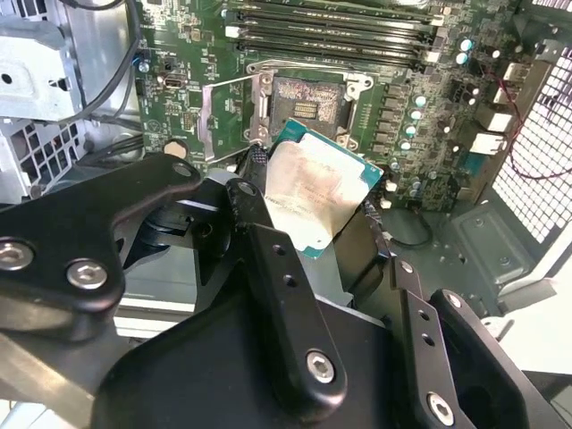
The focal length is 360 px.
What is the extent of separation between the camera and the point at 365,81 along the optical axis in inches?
11.26

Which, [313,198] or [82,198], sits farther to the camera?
[313,198]

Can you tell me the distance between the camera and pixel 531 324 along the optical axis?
0.234m

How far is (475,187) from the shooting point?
0.318 m

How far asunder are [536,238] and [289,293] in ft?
0.802

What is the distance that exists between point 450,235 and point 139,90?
291 mm

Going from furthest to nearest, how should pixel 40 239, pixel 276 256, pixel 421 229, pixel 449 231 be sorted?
1. pixel 421 229
2. pixel 449 231
3. pixel 276 256
4. pixel 40 239

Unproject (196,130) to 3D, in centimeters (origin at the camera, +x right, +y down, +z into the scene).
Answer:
(-7.9, -7.3, 31.7)

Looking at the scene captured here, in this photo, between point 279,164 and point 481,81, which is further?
point 481,81

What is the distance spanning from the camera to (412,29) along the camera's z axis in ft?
0.854

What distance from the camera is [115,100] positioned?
316 millimetres

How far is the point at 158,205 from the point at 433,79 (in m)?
0.268

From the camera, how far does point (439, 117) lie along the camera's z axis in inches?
11.87

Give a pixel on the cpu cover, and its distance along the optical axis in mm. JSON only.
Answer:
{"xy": [207, 130], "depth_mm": 315}

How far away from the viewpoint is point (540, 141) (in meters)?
0.248

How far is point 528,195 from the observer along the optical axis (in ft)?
0.837

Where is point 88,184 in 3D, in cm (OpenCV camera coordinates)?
(-4.4, -0.6, 7.9)

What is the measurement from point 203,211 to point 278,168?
0.146 ft
